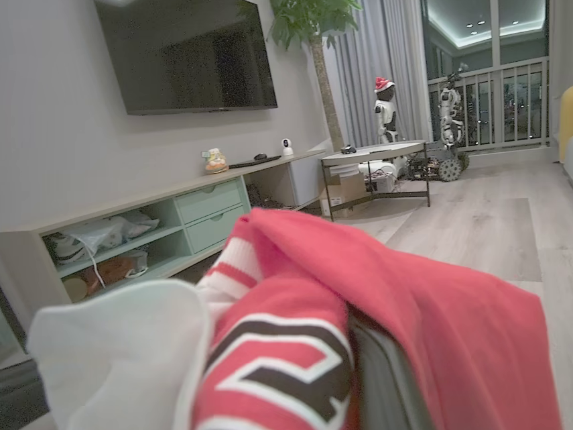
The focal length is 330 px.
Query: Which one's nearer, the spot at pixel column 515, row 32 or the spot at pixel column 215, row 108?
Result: the spot at pixel column 215, row 108
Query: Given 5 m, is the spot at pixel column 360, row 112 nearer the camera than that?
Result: yes
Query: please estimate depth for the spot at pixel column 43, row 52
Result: 1.61 m
